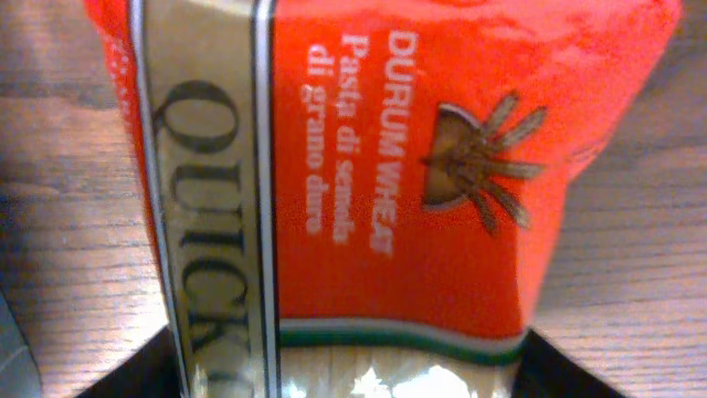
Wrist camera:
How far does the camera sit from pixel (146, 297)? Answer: 9.7cm
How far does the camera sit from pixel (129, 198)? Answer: 8.6cm
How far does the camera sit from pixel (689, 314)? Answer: 9.6cm
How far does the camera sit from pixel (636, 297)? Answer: 9.4cm
